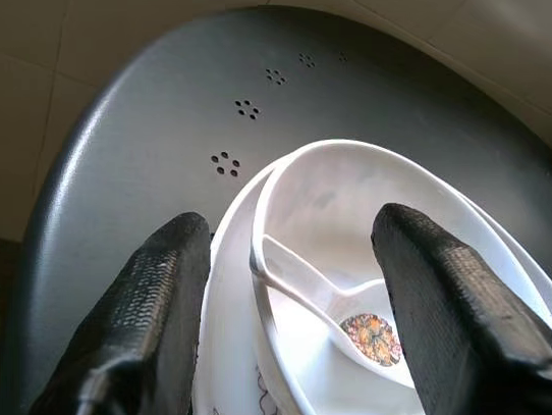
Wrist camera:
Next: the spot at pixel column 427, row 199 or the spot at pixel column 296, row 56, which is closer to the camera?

spot at pixel column 427, row 199

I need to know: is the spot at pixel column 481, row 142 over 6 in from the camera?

Yes.

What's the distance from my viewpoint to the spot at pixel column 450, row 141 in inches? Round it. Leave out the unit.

14

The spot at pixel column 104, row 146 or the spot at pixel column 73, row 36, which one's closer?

spot at pixel column 104, row 146

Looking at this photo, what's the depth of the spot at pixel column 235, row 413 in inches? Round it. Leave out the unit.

5

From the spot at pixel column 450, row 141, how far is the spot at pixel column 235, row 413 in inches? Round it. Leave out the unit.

13

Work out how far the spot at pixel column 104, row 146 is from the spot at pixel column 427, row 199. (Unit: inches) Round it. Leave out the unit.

6

